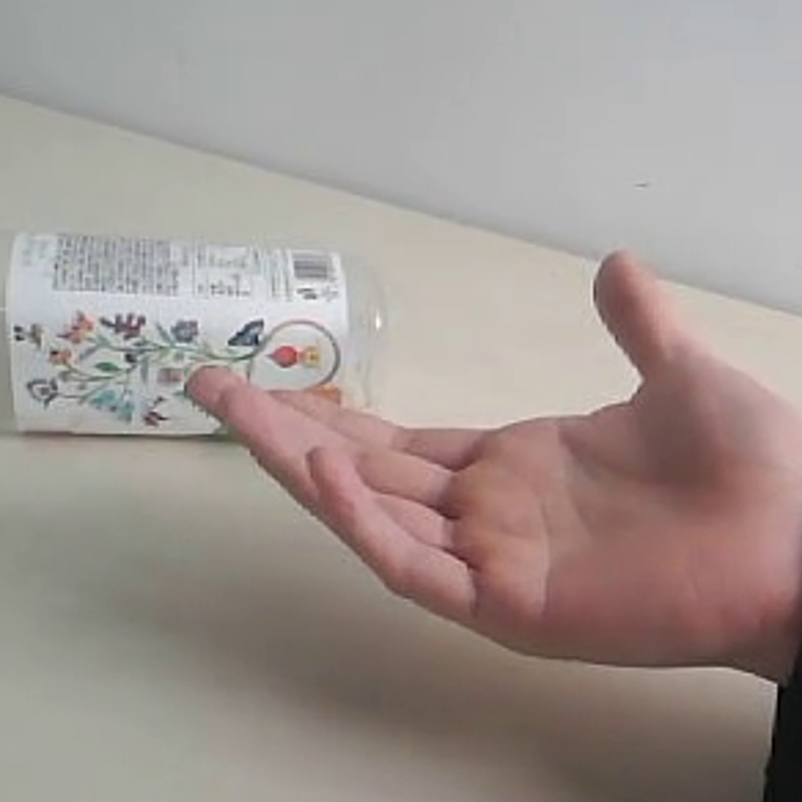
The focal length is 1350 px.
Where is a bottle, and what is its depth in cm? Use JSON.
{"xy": [42, 333], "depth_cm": 44.6}
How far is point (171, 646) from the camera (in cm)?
40.2
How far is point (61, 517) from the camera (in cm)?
44.2
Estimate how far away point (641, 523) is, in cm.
32.7
